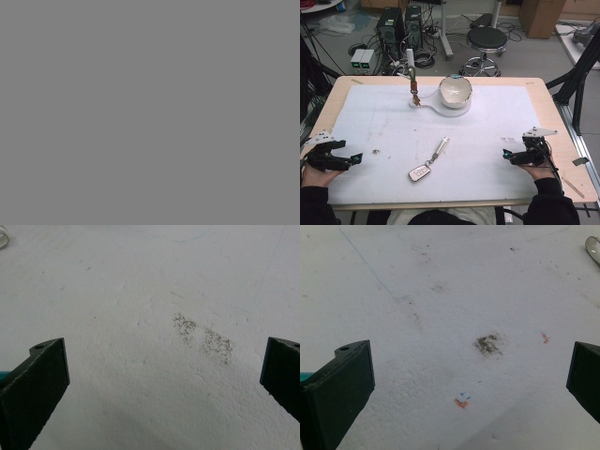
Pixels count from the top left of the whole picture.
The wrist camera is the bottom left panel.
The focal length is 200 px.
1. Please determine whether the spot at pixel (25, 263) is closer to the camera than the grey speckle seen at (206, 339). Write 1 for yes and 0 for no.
0
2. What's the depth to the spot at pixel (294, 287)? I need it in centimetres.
18 cm, roughly.
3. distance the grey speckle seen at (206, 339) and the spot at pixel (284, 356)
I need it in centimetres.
7 cm
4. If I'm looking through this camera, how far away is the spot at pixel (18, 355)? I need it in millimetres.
I'd say 149 mm.
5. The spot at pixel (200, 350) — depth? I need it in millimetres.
Approximately 152 mm.
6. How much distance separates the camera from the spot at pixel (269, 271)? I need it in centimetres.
The camera is 19 cm from the spot at pixel (269, 271).
